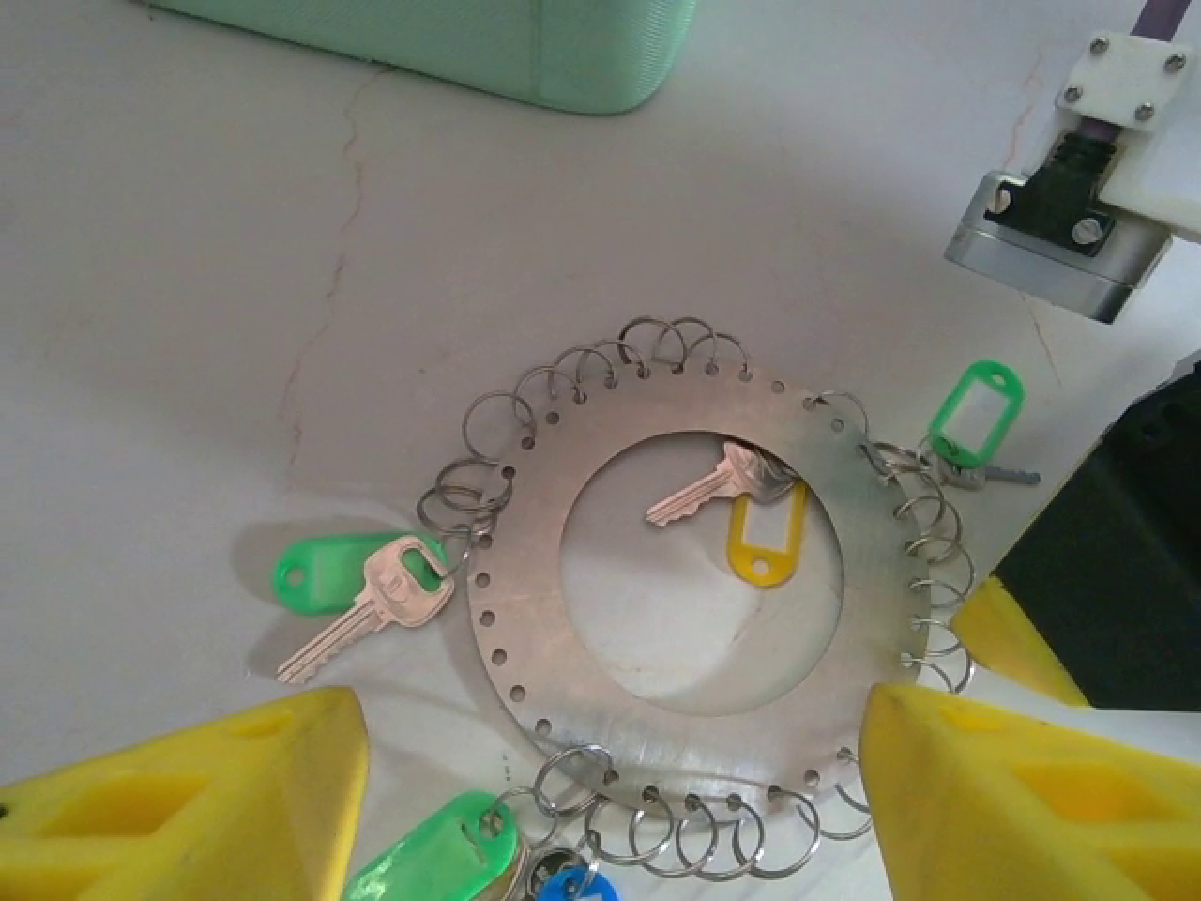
**Question:** To land on the yellow-tagged key, should the pale green key tag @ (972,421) move up or down on screen?
a. up
b. down
**Answer:** b. down

**Question:** Going by the photo, to move the pale green key tag to where the yellow-tagged key is, would you go right or left?
a. right
b. left
**Answer:** b. left

**Question:** Would a finger opening of 4 cm be wide enough for the pale green key tag?
a. Yes
b. No
**Answer:** a. Yes

